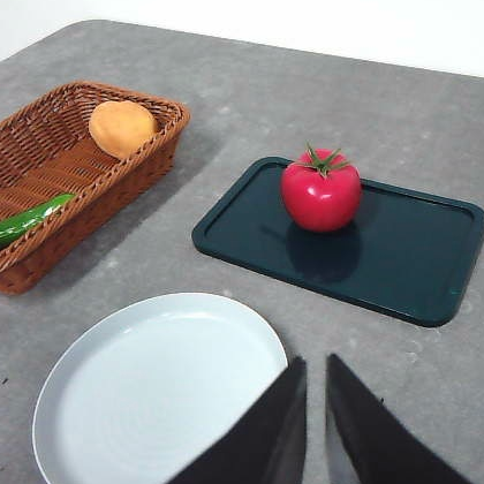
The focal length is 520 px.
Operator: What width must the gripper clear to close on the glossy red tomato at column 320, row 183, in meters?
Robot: 0.075
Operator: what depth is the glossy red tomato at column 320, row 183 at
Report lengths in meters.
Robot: 0.473
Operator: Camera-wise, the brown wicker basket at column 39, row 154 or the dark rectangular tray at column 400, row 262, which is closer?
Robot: dark rectangular tray
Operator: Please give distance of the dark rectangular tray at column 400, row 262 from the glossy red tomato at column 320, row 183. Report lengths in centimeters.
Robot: 10.4
